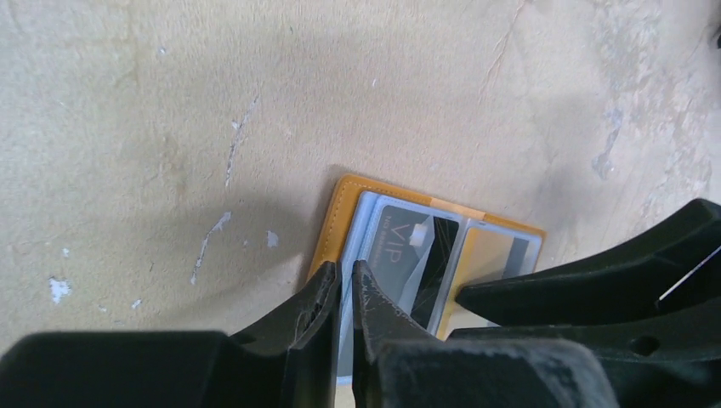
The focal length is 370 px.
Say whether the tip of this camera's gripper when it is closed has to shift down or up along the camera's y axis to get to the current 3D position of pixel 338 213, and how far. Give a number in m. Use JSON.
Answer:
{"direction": "up", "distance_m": 0.022}

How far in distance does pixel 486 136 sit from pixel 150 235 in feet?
0.571

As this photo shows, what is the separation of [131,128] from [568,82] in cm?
25.0

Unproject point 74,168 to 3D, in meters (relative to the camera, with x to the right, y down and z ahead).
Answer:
(-0.091, -0.012, 0.112)

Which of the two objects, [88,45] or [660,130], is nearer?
[88,45]

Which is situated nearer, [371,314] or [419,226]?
[371,314]

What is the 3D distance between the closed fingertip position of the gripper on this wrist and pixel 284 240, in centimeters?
3.0

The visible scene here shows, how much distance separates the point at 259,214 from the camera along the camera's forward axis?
148 millimetres

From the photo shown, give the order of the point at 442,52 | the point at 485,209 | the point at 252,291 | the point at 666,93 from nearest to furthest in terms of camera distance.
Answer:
the point at 252,291
the point at 442,52
the point at 485,209
the point at 666,93

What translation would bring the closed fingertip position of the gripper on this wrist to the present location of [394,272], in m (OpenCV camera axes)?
(0.022, 0.007, 0.033)

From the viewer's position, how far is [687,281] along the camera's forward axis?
0.157 meters

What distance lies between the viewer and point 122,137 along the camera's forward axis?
0.384ft

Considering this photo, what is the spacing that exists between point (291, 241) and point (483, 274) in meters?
0.121

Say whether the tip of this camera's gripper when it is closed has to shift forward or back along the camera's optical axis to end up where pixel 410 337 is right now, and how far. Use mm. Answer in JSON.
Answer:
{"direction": "back", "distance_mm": 73}

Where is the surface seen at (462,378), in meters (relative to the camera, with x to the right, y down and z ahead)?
(0.008, 0.014, 0.031)

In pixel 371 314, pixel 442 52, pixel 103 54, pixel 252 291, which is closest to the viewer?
pixel 371 314

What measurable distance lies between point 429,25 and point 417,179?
0.074 meters

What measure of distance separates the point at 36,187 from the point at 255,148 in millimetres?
67

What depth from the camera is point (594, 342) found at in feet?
0.463

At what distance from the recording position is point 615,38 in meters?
0.260

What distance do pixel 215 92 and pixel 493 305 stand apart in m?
0.171

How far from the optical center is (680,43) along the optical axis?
1.035ft

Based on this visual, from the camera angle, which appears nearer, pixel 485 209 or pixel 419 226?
pixel 419 226

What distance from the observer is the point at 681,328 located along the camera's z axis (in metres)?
0.126

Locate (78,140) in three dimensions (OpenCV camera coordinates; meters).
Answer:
(-0.089, -0.021, 0.111)

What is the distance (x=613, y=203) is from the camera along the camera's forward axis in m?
0.314

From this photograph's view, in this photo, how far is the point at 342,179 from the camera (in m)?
0.162
